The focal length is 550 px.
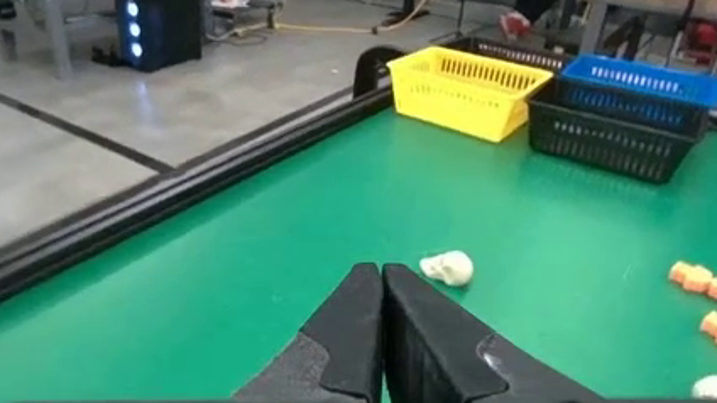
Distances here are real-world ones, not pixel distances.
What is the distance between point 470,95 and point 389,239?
0.238m

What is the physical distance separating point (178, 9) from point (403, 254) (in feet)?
12.988

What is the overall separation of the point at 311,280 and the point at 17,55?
4555mm

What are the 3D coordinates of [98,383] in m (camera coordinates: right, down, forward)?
(-0.140, 0.098, 0.287)

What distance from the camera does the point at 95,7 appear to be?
396.4cm

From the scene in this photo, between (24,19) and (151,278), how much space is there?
4.621 meters

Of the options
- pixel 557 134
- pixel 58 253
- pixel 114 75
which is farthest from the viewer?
pixel 114 75

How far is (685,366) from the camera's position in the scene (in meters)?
0.336

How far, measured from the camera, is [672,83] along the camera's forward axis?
0.668m

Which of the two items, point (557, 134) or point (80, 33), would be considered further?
point (80, 33)

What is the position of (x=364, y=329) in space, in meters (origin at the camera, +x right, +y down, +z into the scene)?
(0.001, 0.018, 0.076)

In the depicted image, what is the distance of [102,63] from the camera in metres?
3.964

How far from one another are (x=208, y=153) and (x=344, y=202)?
2.407m

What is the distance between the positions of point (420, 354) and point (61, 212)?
2.422 metres

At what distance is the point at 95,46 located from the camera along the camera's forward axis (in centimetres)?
411.9

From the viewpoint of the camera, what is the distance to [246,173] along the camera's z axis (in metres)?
0.486

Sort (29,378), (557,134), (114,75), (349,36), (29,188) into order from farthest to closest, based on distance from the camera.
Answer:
(349,36) > (114,75) > (29,188) > (557,134) > (29,378)

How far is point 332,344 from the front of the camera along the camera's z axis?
0.234ft

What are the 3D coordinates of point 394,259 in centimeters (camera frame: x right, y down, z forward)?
(2.6, 4.3, 40.6)

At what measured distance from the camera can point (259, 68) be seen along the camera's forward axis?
13.387 ft

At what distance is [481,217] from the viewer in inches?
18.35

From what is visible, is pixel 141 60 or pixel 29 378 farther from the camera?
pixel 141 60

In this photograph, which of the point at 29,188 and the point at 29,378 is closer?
the point at 29,378
